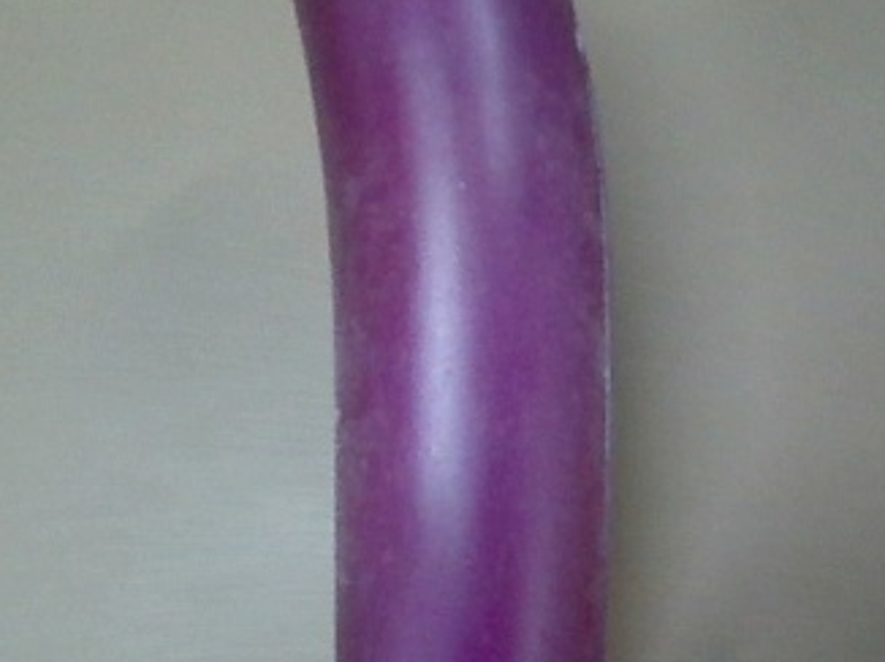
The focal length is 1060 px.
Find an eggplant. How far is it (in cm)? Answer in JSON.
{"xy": [449, 77], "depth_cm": 11.3}
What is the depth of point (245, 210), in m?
0.230
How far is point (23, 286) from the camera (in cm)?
22.9
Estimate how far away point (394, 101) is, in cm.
11.4
